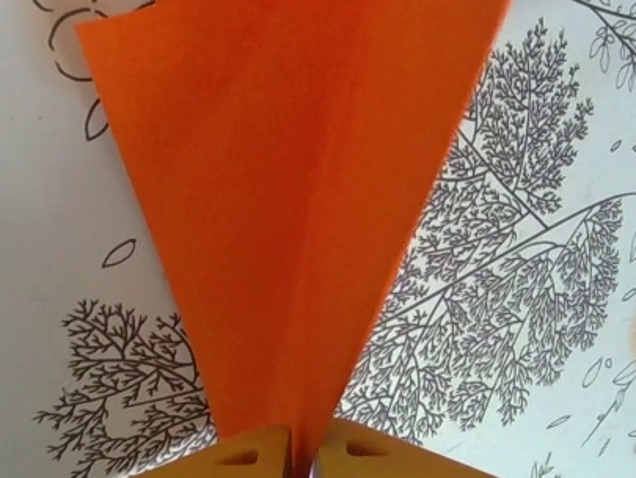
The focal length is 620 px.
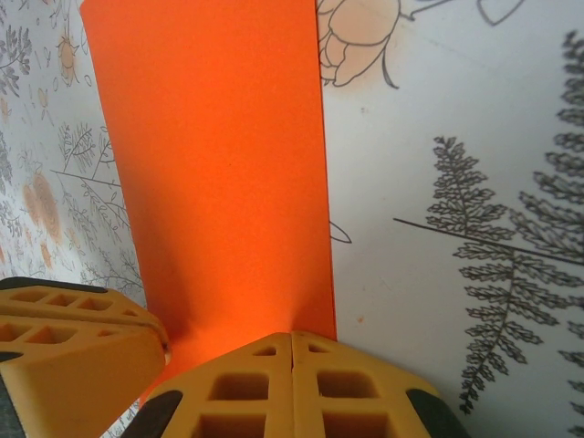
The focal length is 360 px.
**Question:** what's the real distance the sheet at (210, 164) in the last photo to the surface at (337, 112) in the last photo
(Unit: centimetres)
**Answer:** Somewhere around 4.3 cm.

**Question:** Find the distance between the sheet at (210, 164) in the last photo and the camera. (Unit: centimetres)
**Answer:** Somewhere near 9.7 cm.

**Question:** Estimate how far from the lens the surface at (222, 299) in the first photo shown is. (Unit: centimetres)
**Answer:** 9.6 cm from the camera.

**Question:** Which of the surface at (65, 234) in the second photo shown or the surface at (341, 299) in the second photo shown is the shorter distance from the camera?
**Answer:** The surface at (341, 299) in the second photo shown, I think.

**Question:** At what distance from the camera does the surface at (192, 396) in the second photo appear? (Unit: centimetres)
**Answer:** Somewhere near 6.2 cm.

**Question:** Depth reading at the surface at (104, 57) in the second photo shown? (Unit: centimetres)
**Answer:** 12.0 cm.

